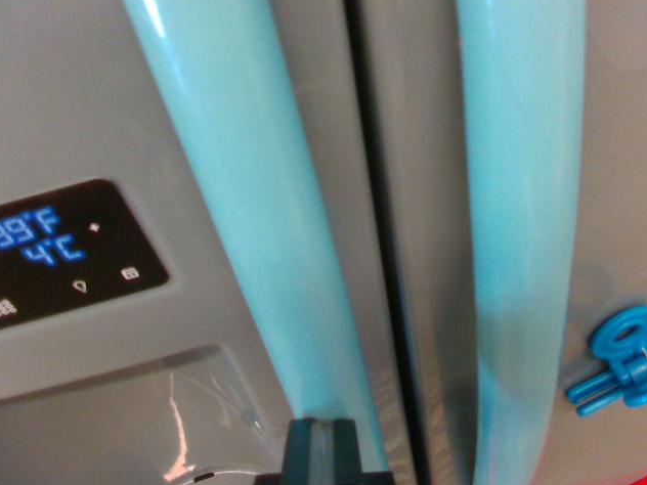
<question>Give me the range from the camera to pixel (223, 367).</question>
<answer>18.2 centimetres</answer>
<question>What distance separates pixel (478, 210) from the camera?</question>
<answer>13.2 centimetres</answer>
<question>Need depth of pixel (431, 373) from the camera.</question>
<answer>18.0 centimetres</answer>
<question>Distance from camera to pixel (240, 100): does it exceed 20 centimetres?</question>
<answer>nope</answer>
